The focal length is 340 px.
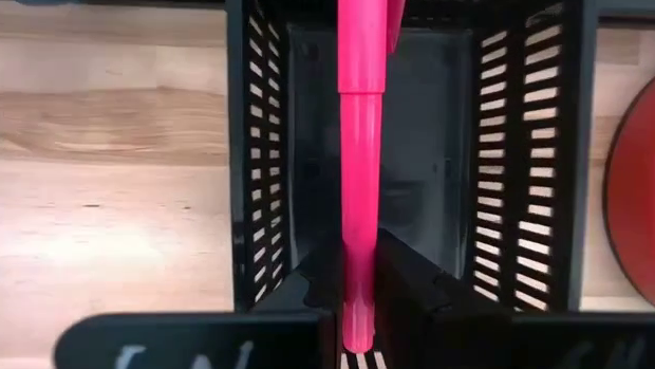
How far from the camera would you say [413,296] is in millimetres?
66

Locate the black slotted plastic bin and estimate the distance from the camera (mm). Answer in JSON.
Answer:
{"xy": [516, 152], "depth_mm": 134}

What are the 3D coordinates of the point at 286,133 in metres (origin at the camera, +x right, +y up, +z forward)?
(-0.018, 0.022, 0.152)

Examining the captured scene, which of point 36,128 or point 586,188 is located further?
point 36,128

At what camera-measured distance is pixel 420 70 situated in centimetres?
15.5

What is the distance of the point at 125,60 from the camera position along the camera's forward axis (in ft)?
0.49

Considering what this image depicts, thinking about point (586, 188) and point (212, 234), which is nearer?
point (586, 188)

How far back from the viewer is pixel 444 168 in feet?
0.52

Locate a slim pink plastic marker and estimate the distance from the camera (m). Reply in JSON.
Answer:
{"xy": [359, 152], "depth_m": 0.082}

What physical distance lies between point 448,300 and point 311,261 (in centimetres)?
3.2

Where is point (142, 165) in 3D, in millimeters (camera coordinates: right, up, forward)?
(-83, 9, 153)

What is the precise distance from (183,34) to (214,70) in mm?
20

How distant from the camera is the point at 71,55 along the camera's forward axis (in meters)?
0.15

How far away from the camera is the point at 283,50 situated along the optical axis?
145 mm

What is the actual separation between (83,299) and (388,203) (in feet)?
0.48

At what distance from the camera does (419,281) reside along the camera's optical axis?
70 mm

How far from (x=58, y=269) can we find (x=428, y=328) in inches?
6.63

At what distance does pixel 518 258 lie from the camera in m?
0.13

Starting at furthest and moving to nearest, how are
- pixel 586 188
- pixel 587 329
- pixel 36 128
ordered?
1. pixel 36 128
2. pixel 586 188
3. pixel 587 329
